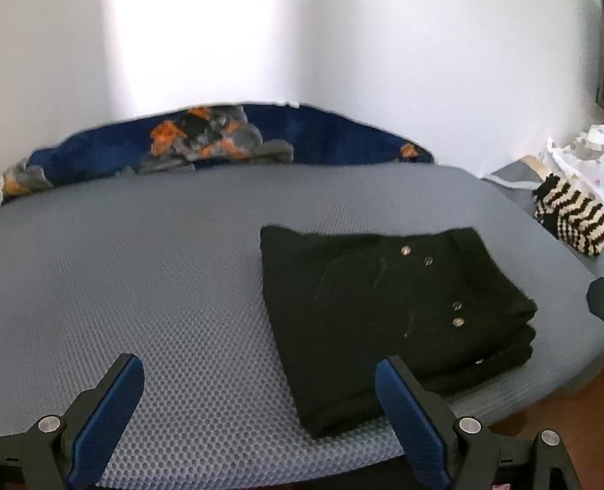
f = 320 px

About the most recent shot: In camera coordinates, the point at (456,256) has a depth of 32.9 centimetres.
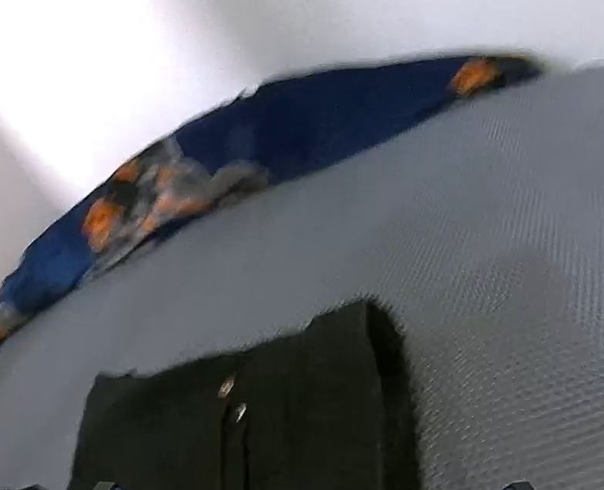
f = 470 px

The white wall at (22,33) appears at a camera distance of 59.2 centimetres.
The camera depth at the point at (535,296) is 26.0 centimetres.
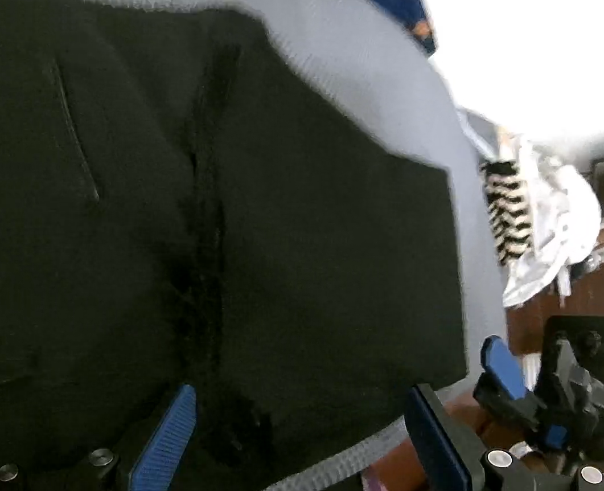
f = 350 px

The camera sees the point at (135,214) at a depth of 12.1 centimetres.
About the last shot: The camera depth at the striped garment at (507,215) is 77.8 centimetres.
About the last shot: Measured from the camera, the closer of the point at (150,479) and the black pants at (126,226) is the point at (150,479).
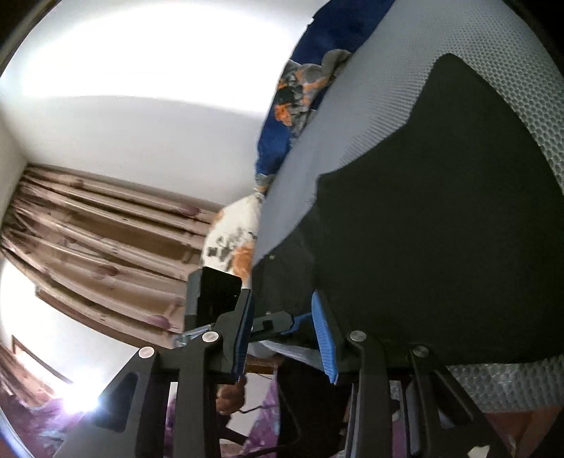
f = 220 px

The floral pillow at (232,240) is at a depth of 91.5 centimetres.
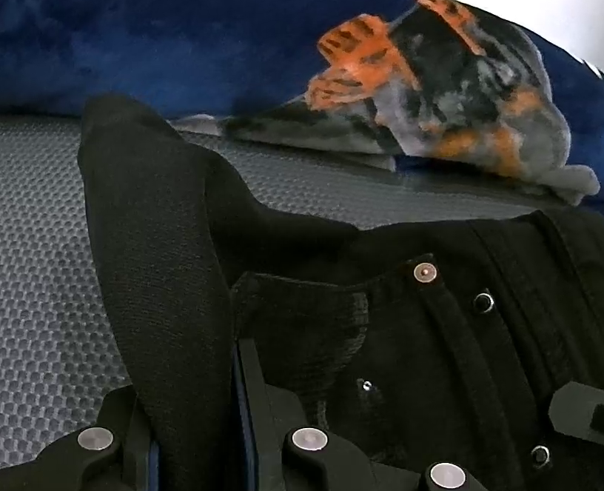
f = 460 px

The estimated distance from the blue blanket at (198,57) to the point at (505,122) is 21.7 centimetres.
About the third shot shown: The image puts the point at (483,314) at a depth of 46.1 centimetres.
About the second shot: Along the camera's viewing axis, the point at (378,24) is 57.6 centimetres out.
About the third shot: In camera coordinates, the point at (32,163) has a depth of 9.4 centimetres.
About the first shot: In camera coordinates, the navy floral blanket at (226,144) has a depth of 60.0 centimetres.
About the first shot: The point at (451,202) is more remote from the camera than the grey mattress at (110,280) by 25.2 centimetres.
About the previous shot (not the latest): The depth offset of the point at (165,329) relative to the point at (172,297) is -15.5 centimetres.
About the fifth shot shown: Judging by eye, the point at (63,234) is 20.9 centimetres from the camera.
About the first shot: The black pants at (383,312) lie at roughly 27.0 centimetres from the camera.
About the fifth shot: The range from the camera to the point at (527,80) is 29.6 centimetres.
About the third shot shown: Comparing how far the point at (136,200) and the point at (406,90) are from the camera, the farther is the point at (406,90).
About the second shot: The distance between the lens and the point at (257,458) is 20.9 centimetres.
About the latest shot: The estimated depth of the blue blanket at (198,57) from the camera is 24.5 centimetres.
